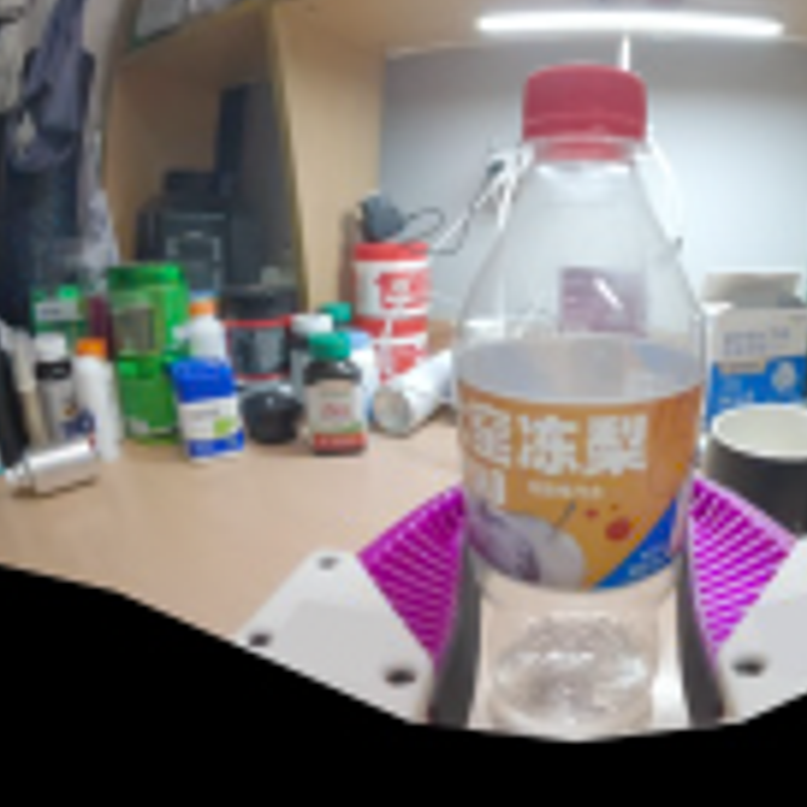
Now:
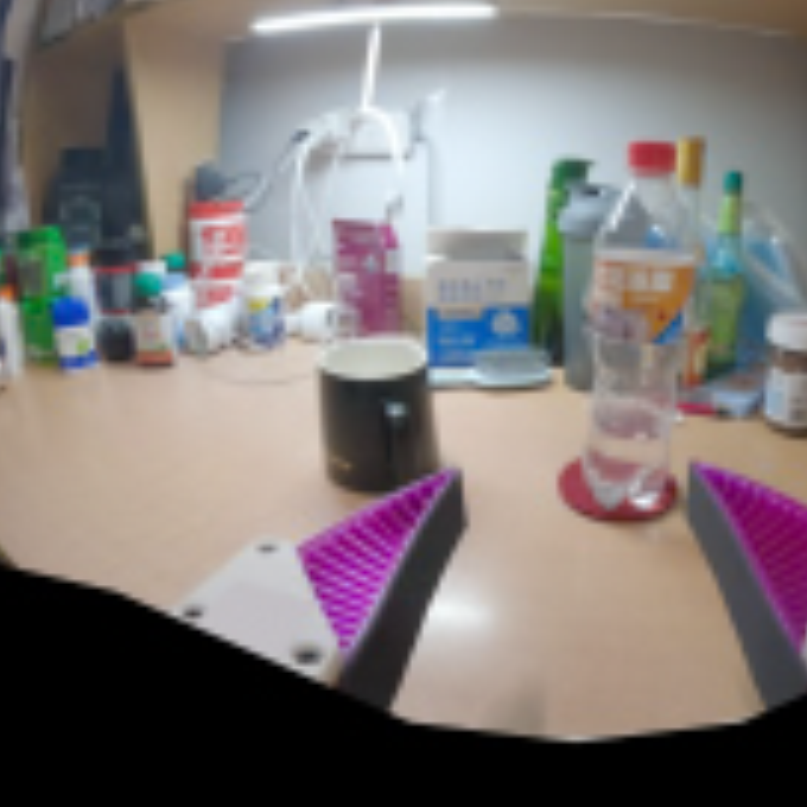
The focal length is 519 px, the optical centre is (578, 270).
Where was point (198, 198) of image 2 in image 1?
[367, 238]
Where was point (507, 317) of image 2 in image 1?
[786, 369]
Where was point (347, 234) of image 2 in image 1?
[575, 283]
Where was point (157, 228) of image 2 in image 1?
[310, 272]
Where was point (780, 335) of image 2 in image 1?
out of view
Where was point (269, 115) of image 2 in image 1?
[436, 147]
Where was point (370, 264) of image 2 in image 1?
[616, 317]
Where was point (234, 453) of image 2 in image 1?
hidden
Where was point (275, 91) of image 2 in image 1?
[442, 120]
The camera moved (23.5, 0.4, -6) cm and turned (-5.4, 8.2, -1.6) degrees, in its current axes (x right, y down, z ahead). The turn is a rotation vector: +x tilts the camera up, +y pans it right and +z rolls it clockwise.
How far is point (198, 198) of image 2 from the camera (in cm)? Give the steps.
In image 1: (367, 238)
Lens distortion: too large to triangulate
Depth by eye ≈ 63.6 cm
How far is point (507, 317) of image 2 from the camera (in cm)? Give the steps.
In image 1: (786, 369)
Lens distortion: too large to triangulate
Depth by eye ≈ 62.9 cm
